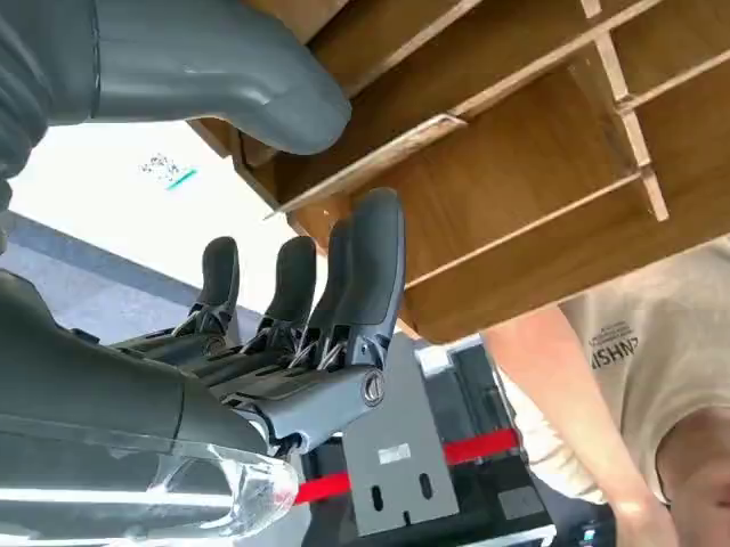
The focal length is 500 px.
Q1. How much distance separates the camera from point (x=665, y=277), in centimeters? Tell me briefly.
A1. Its depth is about 68.4 centimetres.

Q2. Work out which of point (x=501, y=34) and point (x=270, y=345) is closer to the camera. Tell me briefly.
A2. Point (x=501, y=34) is closest.

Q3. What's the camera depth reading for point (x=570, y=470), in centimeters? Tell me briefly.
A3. 62.5 centimetres, roughly.

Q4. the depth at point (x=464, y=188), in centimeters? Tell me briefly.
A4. 18.0 centimetres or so.

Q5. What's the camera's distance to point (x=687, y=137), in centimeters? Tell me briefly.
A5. I'd estimate 17.7 centimetres.

